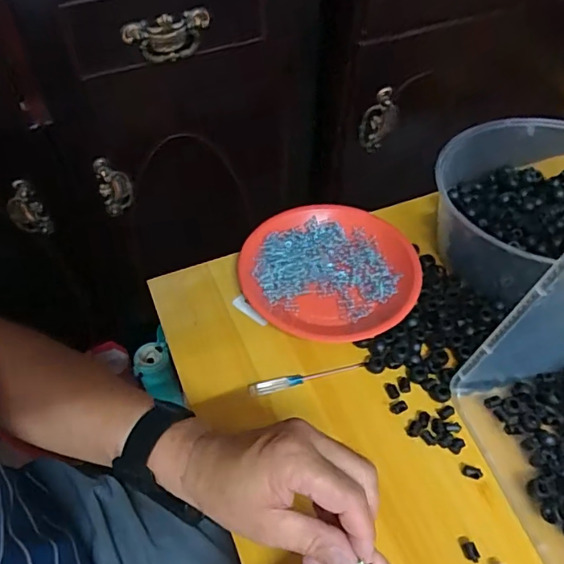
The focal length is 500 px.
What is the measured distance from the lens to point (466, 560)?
1.308ft

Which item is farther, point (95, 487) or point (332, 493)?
point (95, 487)

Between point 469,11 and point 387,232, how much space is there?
269mm

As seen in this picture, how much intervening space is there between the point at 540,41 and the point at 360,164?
26.0 centimetres

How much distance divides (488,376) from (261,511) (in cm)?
27.5

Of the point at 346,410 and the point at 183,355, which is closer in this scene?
the point at 346,410

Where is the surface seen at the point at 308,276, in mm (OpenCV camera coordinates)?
(29, -5, 574)

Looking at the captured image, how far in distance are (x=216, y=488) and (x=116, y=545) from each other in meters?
0.21

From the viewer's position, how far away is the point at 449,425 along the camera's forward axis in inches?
18.43

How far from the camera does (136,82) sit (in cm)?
55.6

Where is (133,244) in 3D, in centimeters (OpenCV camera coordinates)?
(-26.0, -6.3, 84.7)

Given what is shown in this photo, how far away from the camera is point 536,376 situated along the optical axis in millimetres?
488

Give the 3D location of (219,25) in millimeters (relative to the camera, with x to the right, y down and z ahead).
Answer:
(-68, -268, 530)

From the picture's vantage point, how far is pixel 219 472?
310 millimetres

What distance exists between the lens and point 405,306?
0.53m

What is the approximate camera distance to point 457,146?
1.945 ft

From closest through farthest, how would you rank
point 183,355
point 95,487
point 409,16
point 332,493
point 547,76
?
1. point 332,493
2. point 95,487
3. point 183,355
4. point 409,16
5. point 547,76

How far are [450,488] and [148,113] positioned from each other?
53.0 cm

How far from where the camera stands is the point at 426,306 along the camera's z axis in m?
0.55

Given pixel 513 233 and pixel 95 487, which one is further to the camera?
pixel 513 233

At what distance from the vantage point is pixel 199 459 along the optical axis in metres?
0.33

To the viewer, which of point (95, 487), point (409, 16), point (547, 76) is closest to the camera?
point (95, 487)

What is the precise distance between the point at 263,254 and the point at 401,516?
30.5 centimetres
